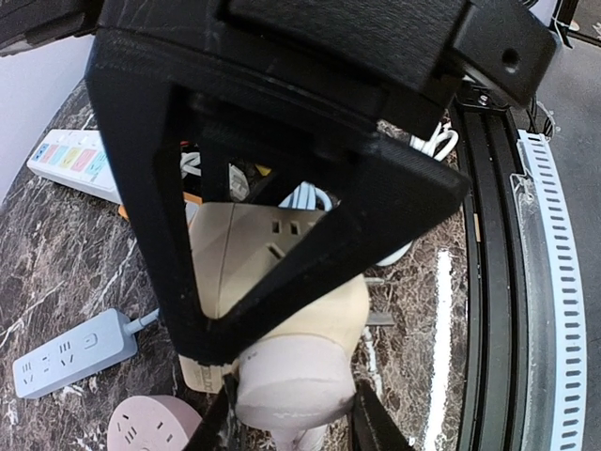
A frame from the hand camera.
* **fingertip advance needed to reach the socket seen at (99, 343) (mm):** 115
* **left or right from the jaws to the socket seen at (99, 343):** left
